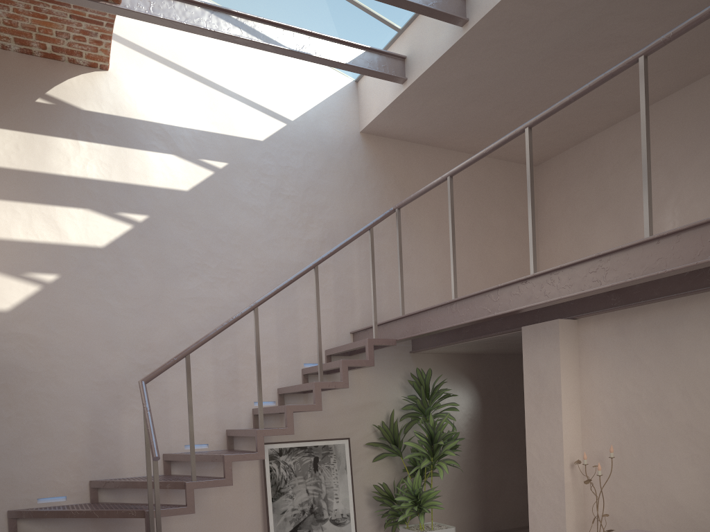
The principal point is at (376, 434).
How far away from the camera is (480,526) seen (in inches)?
280

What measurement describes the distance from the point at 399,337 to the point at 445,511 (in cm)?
224

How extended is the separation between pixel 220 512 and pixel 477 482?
2.90m

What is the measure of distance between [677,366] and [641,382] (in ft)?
0.91

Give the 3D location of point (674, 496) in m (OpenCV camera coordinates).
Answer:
(1.90, 0.40, 4.00)

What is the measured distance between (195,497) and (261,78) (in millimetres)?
3945

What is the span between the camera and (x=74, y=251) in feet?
16.9

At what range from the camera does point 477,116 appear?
6.13 metres

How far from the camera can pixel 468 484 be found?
7.03 m

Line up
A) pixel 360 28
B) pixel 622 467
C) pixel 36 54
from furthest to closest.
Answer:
pixel 360 28, pixel 36 54, pixel 622 467

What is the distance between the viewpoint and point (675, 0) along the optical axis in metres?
4.50

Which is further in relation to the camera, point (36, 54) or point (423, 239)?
point (423, 239)

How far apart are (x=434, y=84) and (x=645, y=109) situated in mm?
2810

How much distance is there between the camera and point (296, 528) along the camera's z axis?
589 cm

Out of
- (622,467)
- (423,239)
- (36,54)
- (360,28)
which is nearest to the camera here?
(622,467)

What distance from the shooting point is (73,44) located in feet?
16.4

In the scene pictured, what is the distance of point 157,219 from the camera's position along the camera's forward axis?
545cm

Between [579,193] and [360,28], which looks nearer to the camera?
[360,28]

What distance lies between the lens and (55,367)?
16.7ft

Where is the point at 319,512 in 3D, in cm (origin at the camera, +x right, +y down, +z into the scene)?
(-55, 75, 601)

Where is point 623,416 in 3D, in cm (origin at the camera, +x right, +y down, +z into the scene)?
(170, -12, 432)

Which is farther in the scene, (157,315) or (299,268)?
(299,268)

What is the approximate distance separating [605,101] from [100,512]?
19.0ft
